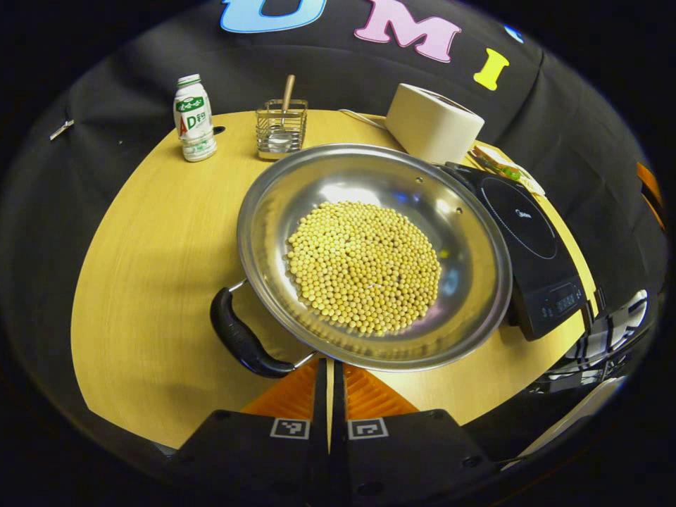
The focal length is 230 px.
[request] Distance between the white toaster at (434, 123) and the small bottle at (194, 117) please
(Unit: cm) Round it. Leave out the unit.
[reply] 41
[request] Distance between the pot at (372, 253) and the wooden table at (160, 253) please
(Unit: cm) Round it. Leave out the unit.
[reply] 25
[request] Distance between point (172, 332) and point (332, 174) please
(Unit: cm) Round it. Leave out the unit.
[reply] 26
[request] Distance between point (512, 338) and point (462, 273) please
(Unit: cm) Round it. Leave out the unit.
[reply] 15
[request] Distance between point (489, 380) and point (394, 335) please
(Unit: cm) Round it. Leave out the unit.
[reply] 16
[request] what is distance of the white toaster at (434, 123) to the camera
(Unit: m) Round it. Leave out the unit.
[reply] 0.32
